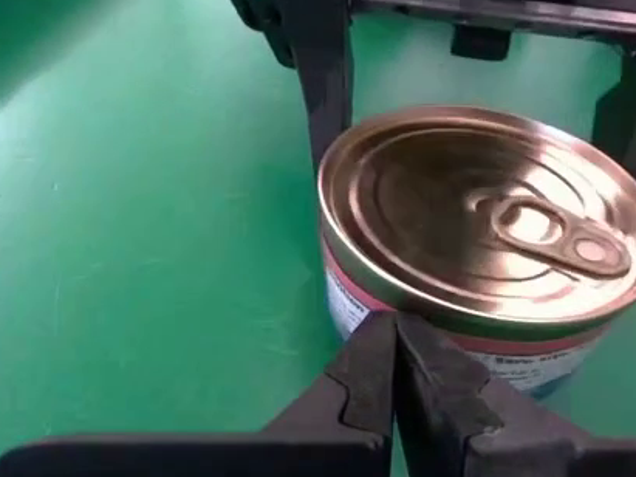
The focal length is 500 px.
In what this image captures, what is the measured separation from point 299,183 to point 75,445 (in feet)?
0.51

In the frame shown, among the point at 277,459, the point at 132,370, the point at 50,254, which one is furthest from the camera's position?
the point at 50,254

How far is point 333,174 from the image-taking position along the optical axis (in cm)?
12.4

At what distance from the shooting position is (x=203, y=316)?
151mm

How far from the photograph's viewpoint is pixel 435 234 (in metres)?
0.12

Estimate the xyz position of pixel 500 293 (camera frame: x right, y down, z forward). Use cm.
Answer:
(3.9, 1.2, 10.4)

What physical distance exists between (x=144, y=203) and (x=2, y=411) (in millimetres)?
75

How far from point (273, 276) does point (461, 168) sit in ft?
0.22

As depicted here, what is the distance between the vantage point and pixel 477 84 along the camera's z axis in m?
0.24

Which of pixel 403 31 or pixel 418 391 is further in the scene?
pixel 403 31

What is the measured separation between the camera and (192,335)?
0.15 metres

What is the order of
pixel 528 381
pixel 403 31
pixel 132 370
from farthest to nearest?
pixel 403 31 > pixel 132 370 > pixel 528 381

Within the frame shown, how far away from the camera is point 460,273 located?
108 mm

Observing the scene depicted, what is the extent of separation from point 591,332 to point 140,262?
0.13 meters

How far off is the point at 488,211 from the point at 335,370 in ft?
0.22

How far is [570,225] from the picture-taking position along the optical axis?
0.381ft

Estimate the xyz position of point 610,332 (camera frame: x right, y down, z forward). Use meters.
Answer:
(0.095, 0.030, 0.155)

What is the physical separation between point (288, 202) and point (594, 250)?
0.340 feet

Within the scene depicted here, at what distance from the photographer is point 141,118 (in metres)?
0.21

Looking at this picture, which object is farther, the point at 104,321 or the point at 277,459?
the point at 104,321

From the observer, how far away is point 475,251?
0.11 meters

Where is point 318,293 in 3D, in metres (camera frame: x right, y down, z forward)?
(0.000, 0.017, 0.158)
